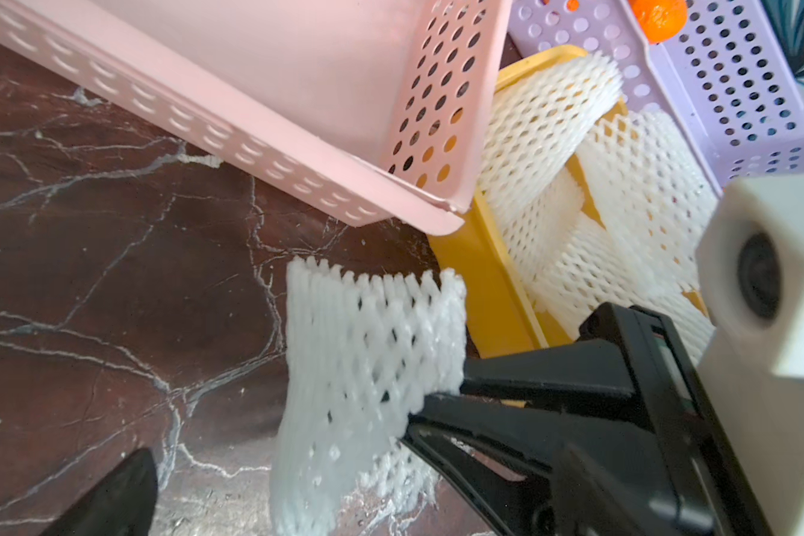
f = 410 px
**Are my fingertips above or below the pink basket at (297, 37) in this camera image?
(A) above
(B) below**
B

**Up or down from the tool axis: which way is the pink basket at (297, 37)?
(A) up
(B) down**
A

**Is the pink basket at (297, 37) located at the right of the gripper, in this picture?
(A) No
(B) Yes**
A

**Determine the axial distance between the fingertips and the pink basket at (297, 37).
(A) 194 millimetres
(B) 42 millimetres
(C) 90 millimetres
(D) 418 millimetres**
A

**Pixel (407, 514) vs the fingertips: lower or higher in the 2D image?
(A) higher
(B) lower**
B

